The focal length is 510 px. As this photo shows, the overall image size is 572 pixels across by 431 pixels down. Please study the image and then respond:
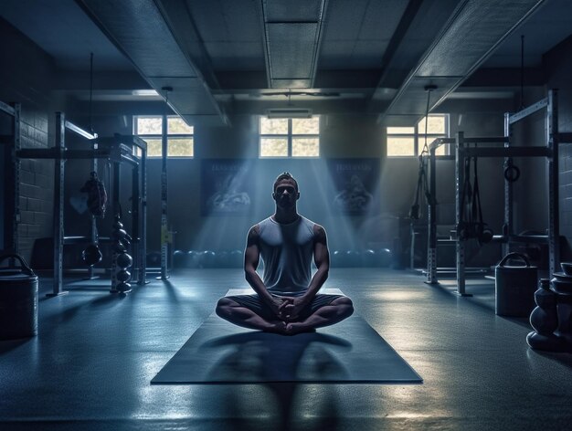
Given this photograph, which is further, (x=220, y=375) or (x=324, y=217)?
(x=324, y=217)

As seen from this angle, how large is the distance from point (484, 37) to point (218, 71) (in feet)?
15.2

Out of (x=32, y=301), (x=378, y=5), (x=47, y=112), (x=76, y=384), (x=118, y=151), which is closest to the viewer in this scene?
(x=76, y=384)

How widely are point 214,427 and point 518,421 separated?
1039 mm

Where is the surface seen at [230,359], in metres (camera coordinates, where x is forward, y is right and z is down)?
(2.57, -0.28, 0.72)

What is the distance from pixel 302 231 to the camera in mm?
3346

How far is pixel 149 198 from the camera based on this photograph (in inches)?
410

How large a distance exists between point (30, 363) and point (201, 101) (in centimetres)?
580

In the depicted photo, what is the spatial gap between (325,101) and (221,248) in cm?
358

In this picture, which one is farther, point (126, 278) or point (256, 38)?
point (256, 38)

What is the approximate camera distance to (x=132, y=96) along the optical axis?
9.80m

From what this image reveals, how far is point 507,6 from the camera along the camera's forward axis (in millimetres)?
4531

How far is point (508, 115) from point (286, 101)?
16.2ft

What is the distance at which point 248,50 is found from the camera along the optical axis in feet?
25.6

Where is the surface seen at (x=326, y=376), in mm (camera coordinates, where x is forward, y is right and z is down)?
(2264, 179, 709)

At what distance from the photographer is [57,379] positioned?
7.59 feet

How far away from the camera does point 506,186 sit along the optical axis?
19.5ft

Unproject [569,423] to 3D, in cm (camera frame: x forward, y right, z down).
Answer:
(176, 97, 71)

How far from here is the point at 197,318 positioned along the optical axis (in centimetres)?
399

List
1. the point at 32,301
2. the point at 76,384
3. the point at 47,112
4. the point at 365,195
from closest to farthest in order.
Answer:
the point at 76,384 → the point at 32,301 → the point at 47,112 → the point at 365,195

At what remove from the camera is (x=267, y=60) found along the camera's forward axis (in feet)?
21.3

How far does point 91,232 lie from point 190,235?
410 centimetres

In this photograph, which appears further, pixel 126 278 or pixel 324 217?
pixel 324 217
